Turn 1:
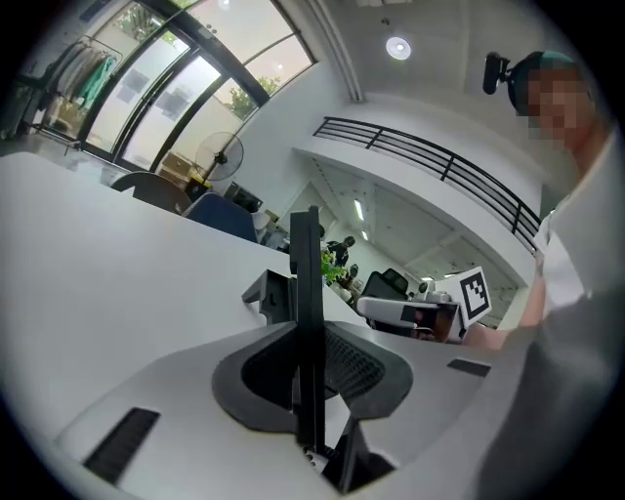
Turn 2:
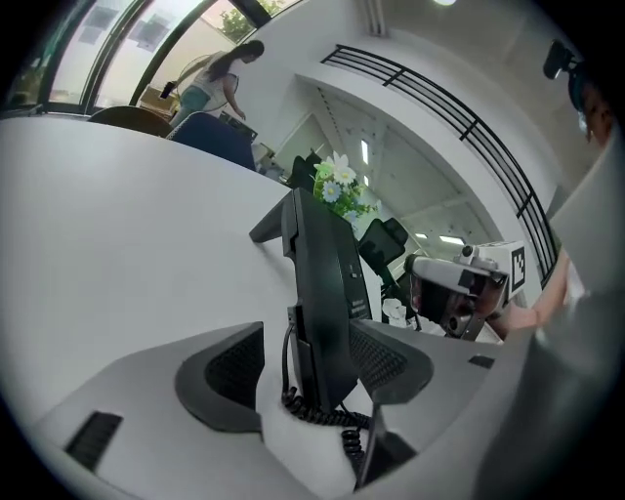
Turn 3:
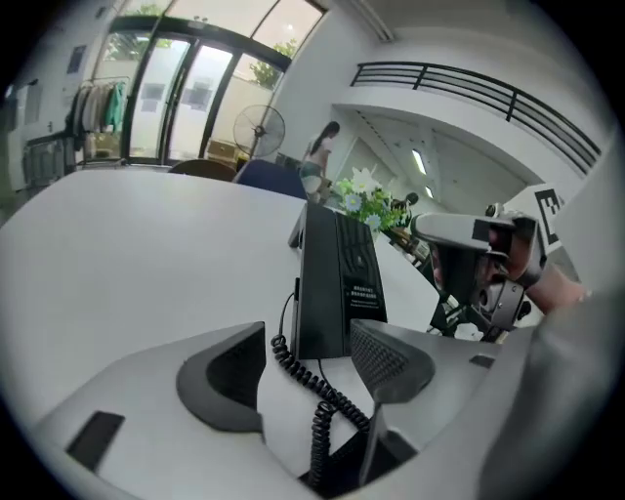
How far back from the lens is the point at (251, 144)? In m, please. Around 2.1 m.
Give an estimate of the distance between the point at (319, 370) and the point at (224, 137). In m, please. Around 3.5 m.
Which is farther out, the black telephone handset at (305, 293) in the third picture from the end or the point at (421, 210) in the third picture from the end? The point at (421, 210) in the third picture from the end.
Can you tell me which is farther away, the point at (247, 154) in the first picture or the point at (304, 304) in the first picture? The point at (247, 154) in the first picture.
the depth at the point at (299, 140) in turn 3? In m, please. Around 2.8 m.
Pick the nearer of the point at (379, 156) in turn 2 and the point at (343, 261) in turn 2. The point at (343, 261) in turn 2.
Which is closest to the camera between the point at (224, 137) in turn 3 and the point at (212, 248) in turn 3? The point at (212, 248) in turn 3.
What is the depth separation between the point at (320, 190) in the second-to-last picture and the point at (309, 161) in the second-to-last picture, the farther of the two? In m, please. Around 1.0 m.
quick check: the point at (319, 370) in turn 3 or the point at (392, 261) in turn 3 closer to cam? The point at (319, 370) in turn 3.
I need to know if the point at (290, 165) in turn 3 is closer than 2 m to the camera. No.
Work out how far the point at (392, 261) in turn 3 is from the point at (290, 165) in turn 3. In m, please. Around 2.6 m.
